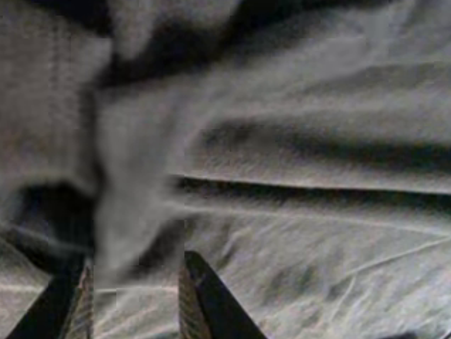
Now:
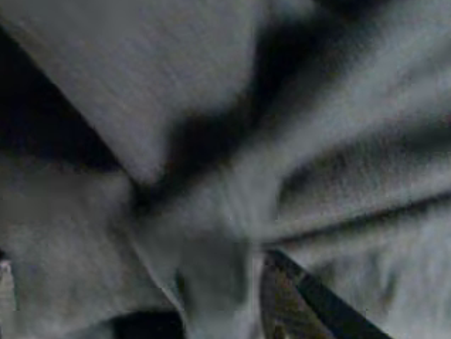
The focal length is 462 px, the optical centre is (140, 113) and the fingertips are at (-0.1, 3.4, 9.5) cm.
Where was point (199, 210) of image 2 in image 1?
[164, 102]
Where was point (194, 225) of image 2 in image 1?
[155, 114]
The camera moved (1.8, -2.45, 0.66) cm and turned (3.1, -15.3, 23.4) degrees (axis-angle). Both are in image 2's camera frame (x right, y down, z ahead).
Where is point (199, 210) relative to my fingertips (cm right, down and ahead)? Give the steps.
In image 1: (164, 102)
Lens distortion: small
Without the rotation = (164, 102) rotated by (-3.1, 15.3, -23.4) degrees = (287, 92)
Shift in y = 92 - 210 = -118 px
Pixels from centre = 92 - 113 = -21 px
Depth = (focal length · move down - pixels from centre · move ahead) / shift = (462 · (-2.45) - (-21) · 0.66) / (-118) = (-1131.9 - (-13.86)) / (-118) = -1118.04 / (-118) = 9.5 cm
Right of the camera = (x - centre x) · depth / focal length = (199 - 140) · 9.5 / 462 = 1.2 cm
Down from the camera = (y - centre y) · depth / focal length = (210 - 113) · 9.5 / 462 = 2.0 cm
Offset = (right, down, depth) - fingertips = (1.2, 2.0, 9.5) - (-0.1, 3.4, 9.5) = (1.3, -1.4, 0.0) cm
Between the fingers? maybe
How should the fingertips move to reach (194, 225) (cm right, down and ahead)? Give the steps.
In image 1: (155, 114)
Lens distortion: small
Without the rotation = (155, 114) rotated by (-3.1, 15.3, -23.4) degrees = (284, 107)
Shift in y = 107 - 225 = -118 px
Pixels from centre = 107 - 113 = -6 px
Depth = (focal length · move down - pixels from centre · move ahead) / shift = (462 · (-2.45) - (-6) · 0.66) / (-118) = (-1131.9 - (-3.96)) / (-118) = -1127.94 / (-118) = 9.6 cm
Right of the camera = (x - centre x) · depth / focal length = (194 - 140) · 9.6 / 462 = 1.1 cm
Down from the camera = (y - centre y) · depth / focal length = (225 - 113) · 9.6 / 462 = 2.3 cm
Offset = (right, down, depth) - fingertips = (1.1, 2.3, 9.6) - (-0.1, 3.4, 9.5) = (1.2, -1.1, 0.1) cm
Between the fingers? maybe
